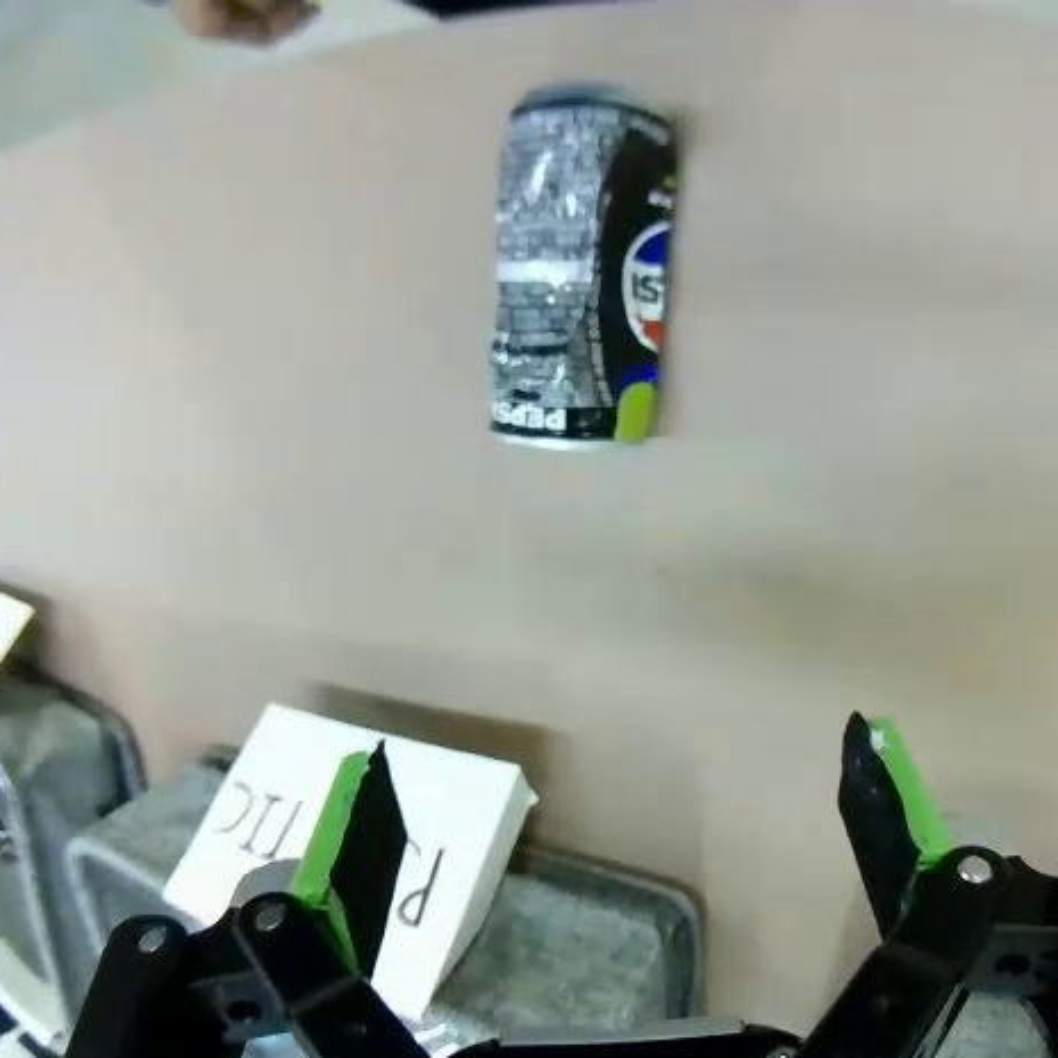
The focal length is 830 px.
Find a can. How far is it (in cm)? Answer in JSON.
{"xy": [588, 171], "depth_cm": 22.0}
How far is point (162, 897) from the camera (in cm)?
27.5
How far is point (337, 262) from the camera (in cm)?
30.6
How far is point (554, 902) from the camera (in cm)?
29.0
